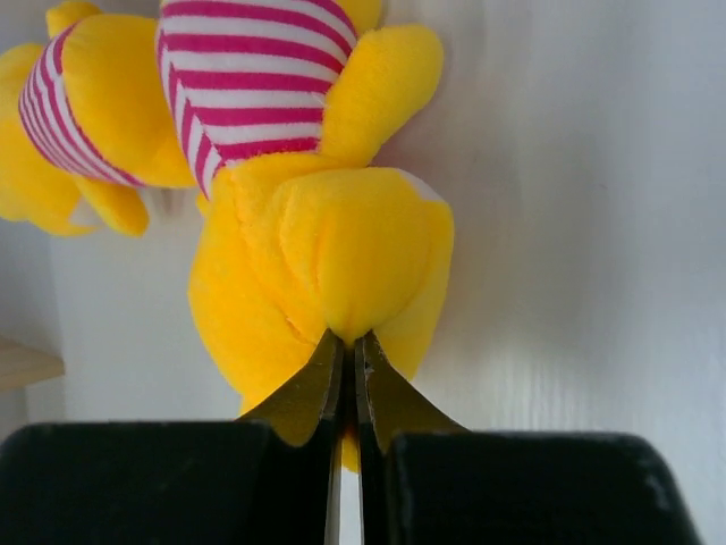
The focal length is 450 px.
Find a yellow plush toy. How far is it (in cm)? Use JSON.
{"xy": [288, 93], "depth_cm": 15.9}
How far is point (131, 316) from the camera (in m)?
0.35
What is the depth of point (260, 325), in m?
0.15
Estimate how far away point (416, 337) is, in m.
0.16
